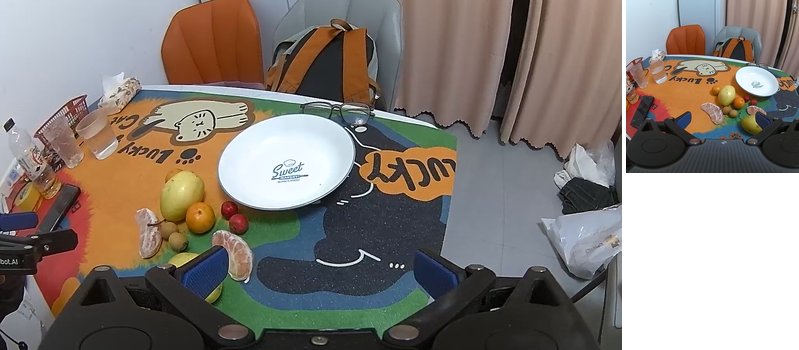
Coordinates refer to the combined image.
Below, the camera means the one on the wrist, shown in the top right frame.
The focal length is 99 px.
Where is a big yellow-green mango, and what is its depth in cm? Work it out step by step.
Position in the image: (726, 95)
Edges: (721, 104), (732, 86)
Apparent size = sqrt((732 - 721)^2 + (104 - 86)^2) = 21 px
Real size ≈ 7.7 cm
Depth = focal length * real size / apparent size = 99 * 7.7 / 21 = 36.3 cm
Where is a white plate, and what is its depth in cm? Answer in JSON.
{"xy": [767, 74], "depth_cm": 46.8}
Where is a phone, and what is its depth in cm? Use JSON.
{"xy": [642, 109], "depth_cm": 30.9}
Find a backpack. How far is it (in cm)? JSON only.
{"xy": [735, 49], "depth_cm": 80.0}
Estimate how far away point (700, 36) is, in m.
0.996
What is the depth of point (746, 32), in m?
0.834
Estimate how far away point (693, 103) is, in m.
0.369
